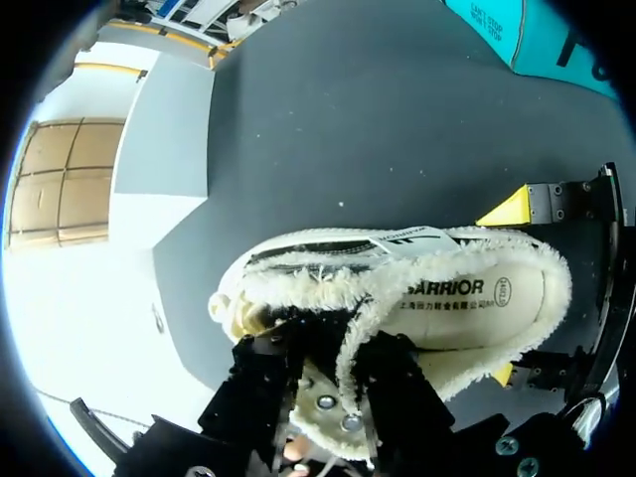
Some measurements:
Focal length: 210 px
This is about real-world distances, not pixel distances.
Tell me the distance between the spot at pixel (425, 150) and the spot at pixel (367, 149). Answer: 2 inches
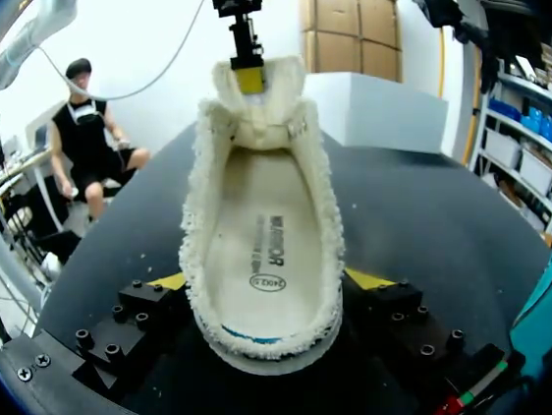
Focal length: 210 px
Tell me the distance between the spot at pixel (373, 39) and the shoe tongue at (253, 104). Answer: 64 inches
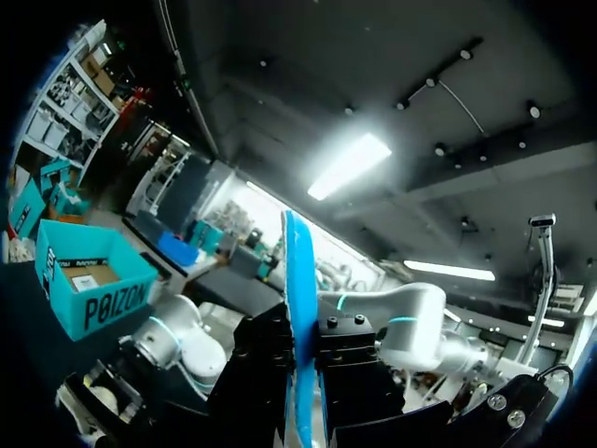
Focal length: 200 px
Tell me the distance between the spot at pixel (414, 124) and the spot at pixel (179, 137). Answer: 199 inches
